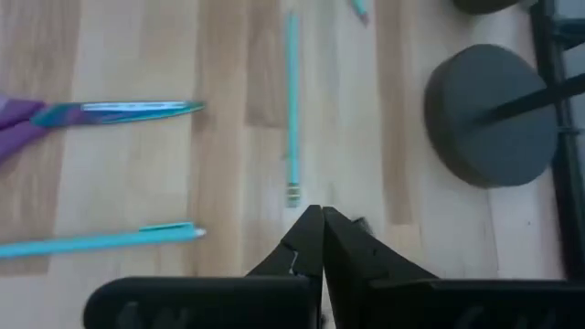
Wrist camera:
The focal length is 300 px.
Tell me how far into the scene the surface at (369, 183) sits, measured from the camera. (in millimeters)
The surface at (369, 183) sits about 279 mm away.
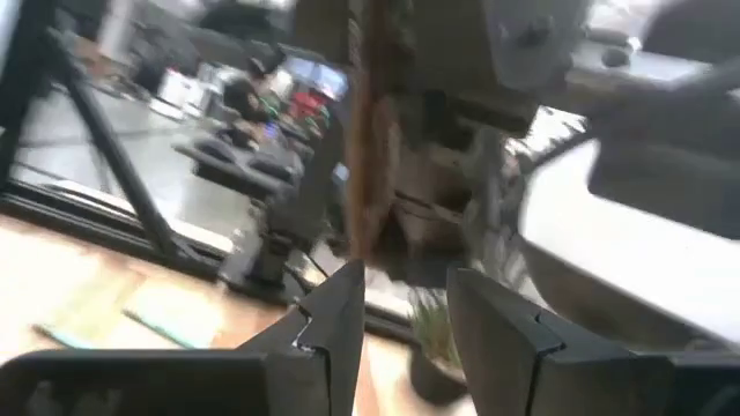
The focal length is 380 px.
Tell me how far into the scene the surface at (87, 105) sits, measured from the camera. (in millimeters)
The surface at (87, 105) sits about 459 mm away.
